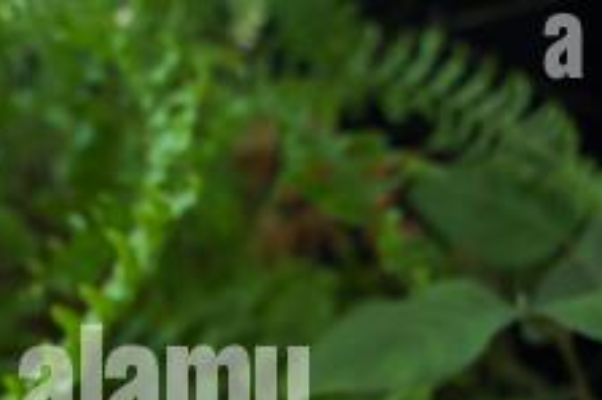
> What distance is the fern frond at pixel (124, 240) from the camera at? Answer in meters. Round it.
about 0.58 meters
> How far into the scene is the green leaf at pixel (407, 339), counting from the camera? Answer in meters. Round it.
about 0.57 meters
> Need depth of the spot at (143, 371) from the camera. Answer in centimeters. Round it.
about 62 centimeters
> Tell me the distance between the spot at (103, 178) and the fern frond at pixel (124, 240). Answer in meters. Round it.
about 0.14 meters
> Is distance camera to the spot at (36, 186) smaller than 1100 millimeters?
yes
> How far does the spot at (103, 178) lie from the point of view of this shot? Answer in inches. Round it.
about 28 inches
